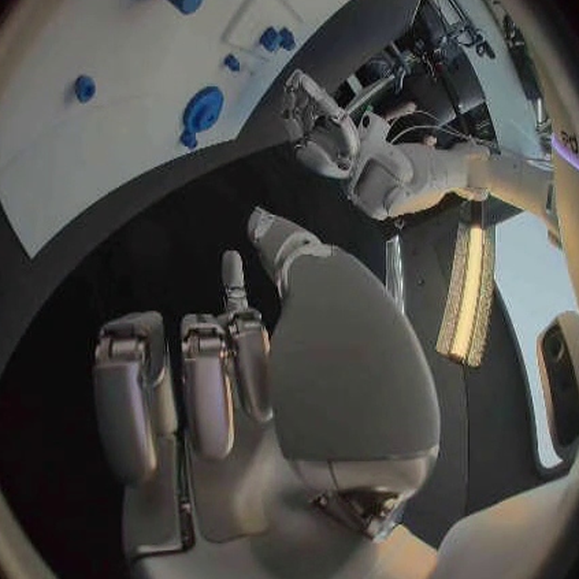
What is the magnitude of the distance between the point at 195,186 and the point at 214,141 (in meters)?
0.106

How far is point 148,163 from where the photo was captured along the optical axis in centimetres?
17.9

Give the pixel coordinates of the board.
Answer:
(106,91)

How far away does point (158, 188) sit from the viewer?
0.269 meters

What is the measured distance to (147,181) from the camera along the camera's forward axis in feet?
0.773

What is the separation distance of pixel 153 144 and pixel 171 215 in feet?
0.540

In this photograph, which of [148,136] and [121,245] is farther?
[121,245]

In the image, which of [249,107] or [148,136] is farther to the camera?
[249,107]

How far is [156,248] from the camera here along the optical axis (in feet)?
0.929

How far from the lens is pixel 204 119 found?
0.604ft

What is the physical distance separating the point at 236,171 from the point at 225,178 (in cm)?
4.9

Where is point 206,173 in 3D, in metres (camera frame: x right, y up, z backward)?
(-0.198, 0.227, -0.380)

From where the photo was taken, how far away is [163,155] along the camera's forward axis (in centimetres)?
19.4

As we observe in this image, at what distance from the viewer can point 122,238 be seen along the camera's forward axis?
0.228 meters

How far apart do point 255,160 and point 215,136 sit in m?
0.274

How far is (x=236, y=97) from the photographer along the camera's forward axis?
0.221m

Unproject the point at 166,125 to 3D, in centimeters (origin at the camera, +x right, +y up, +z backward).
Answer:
(-14.6, 16.1, -15.6)
